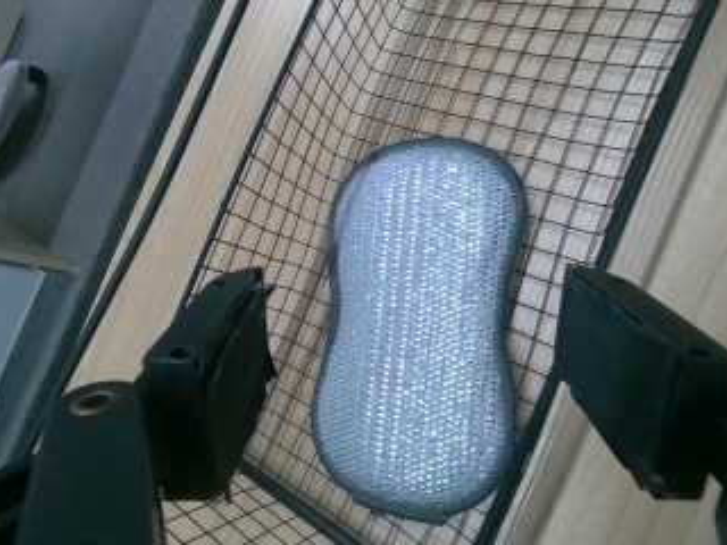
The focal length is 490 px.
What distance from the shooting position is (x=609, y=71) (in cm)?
22.8

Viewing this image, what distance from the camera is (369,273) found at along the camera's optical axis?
241 mm

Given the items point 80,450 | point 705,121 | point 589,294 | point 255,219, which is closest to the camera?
point 80,450

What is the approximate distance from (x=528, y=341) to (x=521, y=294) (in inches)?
0.87

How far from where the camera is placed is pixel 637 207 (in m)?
0.213

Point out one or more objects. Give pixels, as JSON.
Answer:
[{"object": "black wire basket", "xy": [605, 126]}, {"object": "silver-grey mesh sponge", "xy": [421, 341]}]

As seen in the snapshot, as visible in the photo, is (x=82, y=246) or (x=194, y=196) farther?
(x=82, y=246)

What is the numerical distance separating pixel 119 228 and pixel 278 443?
1.157 meters

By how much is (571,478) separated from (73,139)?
1.567 metres

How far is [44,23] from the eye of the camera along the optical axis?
1.557 meters

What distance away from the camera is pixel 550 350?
0.218 metres

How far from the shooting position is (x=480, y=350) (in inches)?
8.42

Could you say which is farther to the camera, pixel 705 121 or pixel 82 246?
pixel 82 246

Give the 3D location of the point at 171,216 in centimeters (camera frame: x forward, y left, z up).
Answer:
(33.6, 13.1, 3.8)

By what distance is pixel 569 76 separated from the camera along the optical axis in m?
0.235

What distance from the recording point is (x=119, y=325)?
0.340m

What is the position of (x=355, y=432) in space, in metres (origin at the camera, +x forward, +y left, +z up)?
(0.227, 0.004, -0.074)

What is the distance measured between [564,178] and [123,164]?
4.277 ft
